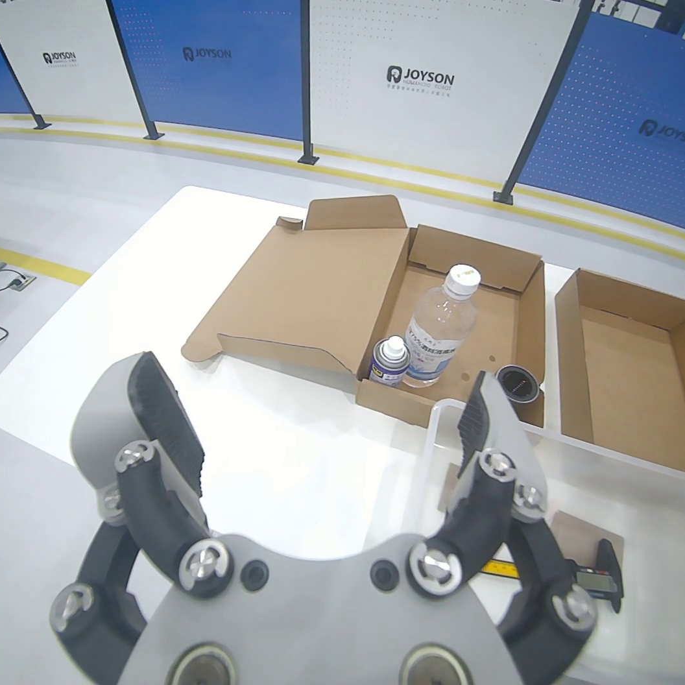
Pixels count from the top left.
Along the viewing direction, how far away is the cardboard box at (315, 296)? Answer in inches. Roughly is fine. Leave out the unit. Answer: 18
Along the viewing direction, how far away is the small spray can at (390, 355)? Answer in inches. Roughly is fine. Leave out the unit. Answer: 13
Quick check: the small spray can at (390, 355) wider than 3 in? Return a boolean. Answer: false
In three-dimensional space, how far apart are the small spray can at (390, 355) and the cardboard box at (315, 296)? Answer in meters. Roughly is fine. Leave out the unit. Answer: 0.18
